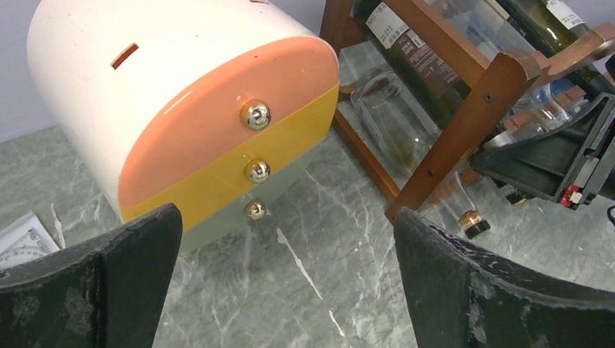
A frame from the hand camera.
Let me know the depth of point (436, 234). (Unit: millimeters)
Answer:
Its depth is about 108 mm.
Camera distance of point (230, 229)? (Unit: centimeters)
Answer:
Point (230, 229) sits about 40.7 cm away.
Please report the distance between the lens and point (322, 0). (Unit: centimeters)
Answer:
Its depth is about 57.0 cm.
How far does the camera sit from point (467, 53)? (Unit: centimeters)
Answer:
It's roughly 28.6 cm from the lens.
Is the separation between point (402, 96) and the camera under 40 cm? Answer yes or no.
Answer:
no
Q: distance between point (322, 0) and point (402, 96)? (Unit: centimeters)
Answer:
Roughly 20.5 cm.
